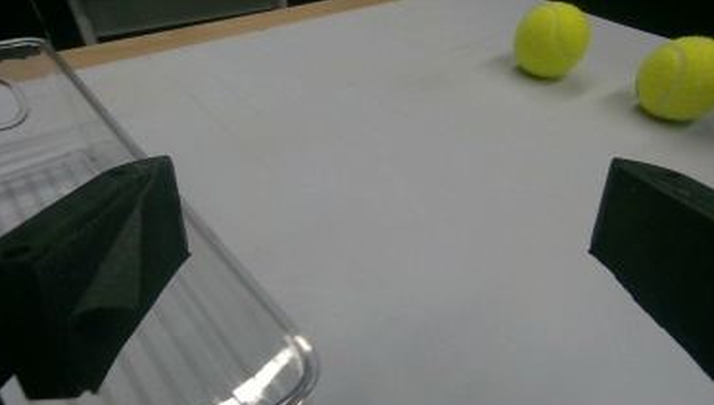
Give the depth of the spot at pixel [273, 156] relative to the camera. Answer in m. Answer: 0.287m
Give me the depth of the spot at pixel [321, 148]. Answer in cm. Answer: 29.6cm
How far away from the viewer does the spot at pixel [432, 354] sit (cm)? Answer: 18.4cm
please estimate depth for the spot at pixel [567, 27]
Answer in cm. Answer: 35.3cm
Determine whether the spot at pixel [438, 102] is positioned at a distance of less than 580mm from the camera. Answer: Yes
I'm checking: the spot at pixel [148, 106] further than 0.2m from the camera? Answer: Yes
